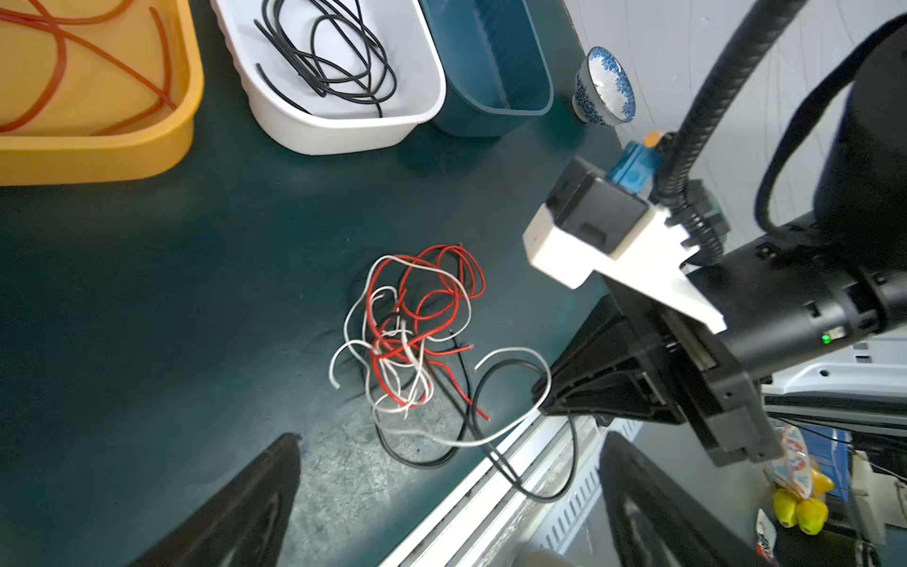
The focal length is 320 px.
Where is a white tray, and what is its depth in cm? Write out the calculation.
Pixel: (344, 133)
Edges: (240, 77), (445, 77)
Span in pixels = 445 - 240 = 205 px
Physical span ≈ 16.2 cm
Depth = focal length * physical span / span in pixels = 320 * 16.2 / 205 = 25.3 cm
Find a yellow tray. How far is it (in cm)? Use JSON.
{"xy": [98, 157], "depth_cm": 16.5}
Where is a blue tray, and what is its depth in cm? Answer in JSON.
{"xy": [490, 117], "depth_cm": 32.4}
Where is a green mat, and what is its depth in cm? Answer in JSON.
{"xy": [196, 294], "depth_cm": 21.3}
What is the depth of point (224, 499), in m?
0.07
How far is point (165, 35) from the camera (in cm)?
22.8
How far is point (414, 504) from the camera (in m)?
0.26
